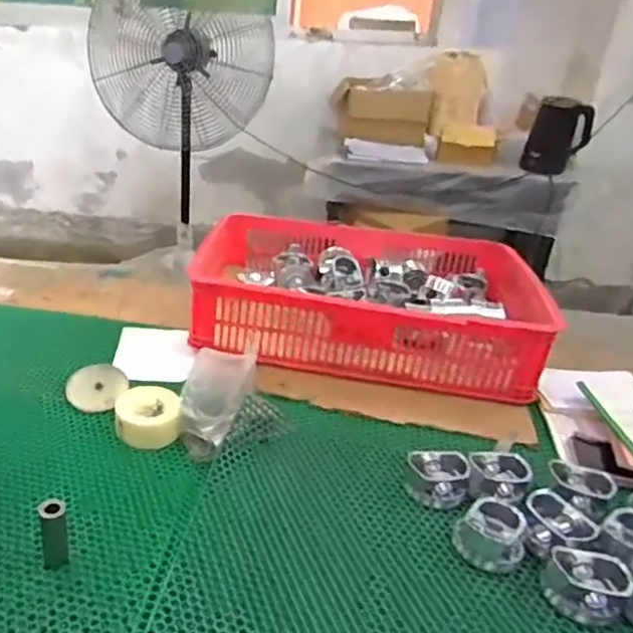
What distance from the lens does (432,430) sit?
96.8 cm

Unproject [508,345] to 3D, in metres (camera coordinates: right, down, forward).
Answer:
(0.284, 0.042, 1.023)

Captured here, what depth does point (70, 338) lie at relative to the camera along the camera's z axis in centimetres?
109.0

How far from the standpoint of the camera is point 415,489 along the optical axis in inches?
33.01

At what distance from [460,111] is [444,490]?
1948 millimetres

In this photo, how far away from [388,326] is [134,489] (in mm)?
478

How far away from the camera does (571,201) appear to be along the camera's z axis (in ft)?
7.90

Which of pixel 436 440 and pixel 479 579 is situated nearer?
pixel 479 579

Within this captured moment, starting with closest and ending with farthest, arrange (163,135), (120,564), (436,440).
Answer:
(120,564) → (436,440) → (163,135)

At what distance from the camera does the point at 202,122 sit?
2.11 meters

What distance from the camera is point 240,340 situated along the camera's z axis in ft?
3.42

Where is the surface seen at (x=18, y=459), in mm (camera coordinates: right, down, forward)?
(-408, 195, 779)

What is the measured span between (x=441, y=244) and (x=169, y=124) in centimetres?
124.0

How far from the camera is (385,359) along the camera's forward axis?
1050 millimetres

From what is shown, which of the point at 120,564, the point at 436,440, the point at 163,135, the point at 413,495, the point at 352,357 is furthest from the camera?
the point at 163,135

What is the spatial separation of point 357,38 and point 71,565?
2.43 m

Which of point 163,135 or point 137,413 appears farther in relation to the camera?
point 163,135

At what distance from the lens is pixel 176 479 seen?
2.598 ft

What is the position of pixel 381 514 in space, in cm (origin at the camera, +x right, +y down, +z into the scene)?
(7.4, 24.8, 80.3)

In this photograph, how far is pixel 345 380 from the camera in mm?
1044

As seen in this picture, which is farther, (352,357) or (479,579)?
(352,357)

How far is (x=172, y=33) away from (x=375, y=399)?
5.052 feet

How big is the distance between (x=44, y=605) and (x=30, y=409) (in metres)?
0.35
